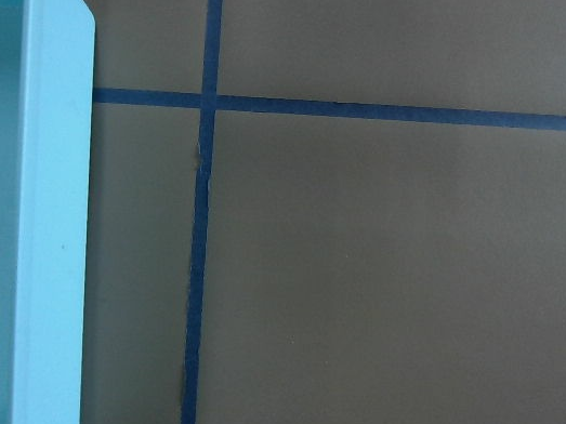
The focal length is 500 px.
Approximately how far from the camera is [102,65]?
0.344 meters

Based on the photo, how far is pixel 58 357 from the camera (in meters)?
0.285

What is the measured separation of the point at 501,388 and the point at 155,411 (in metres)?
0.238

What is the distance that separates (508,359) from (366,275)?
11.4 centimetres

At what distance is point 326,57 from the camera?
34.4 centimetres

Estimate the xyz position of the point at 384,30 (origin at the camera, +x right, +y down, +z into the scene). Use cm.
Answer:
(7.1, -12.6, 34.3)

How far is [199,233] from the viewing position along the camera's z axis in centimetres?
34.5

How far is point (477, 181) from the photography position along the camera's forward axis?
0.344 metres

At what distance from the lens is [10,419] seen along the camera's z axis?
9.27 inches

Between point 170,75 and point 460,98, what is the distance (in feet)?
0.659

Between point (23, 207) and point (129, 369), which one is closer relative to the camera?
point (23, 207)

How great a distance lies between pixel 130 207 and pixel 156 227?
23 millimetres

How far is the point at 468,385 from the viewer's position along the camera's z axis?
34.4 centimetres

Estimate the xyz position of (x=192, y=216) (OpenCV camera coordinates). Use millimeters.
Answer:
(-62, 3, 345)

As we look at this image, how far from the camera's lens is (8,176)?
0.342 metres

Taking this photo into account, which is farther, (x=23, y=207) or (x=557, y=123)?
(x=557, y=123)

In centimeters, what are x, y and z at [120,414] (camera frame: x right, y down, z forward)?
(-11.0, 13.8, 34.5)

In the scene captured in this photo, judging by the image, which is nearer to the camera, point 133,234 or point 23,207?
point 23,207

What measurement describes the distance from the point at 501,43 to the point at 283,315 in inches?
9.53

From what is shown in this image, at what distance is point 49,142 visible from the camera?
262 mm

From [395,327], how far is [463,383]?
6.1 cm
